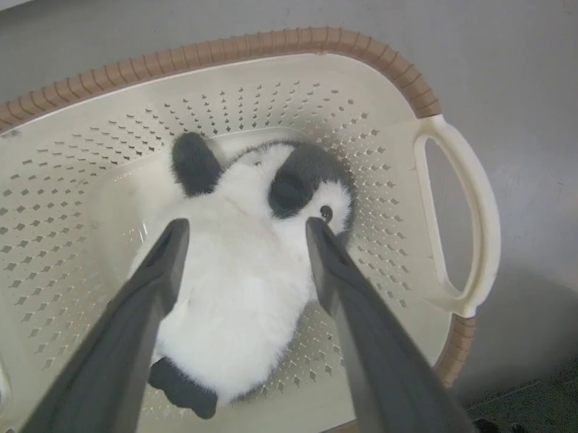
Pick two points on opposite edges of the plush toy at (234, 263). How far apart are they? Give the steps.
Actual size ≈ 20.6 cm
Edge pixels: (185, 407), (277, 141)
Size in the image = √((277 - 185)² + (407 - 141)²) = 281 px
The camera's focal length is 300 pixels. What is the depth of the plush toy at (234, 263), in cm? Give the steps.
Depth = focal length · actual size / size in the image = 300 · 20.6 / 281 = 22.0 cm
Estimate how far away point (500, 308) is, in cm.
34.7
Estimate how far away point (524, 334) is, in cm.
35.2
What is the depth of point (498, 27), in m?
0.307
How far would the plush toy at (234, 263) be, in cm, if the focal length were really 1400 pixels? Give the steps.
Depth = focal length · actual size / size in the image = 1400 · 20.6 / 281 = 102.6 cm
